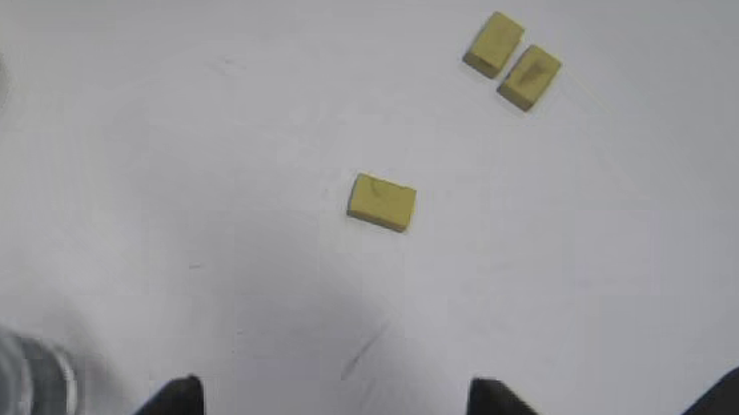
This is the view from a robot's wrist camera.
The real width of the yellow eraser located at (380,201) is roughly 0.032 meters.
